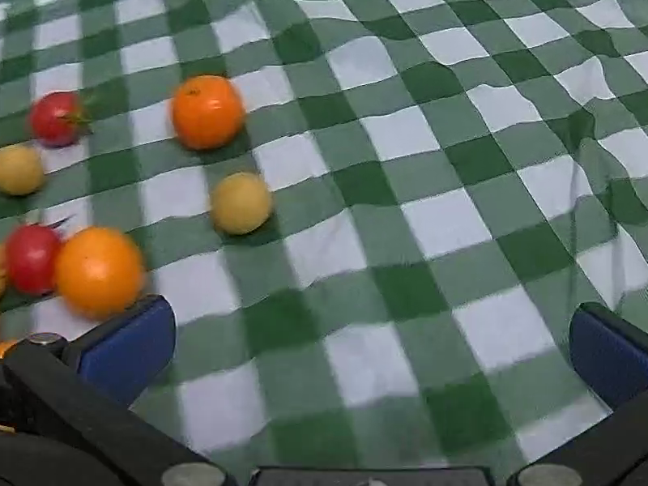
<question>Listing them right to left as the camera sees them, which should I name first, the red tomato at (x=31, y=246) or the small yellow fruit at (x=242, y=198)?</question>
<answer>the small yellow fruit</answer>
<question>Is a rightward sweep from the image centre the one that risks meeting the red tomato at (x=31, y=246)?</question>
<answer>no</answer>
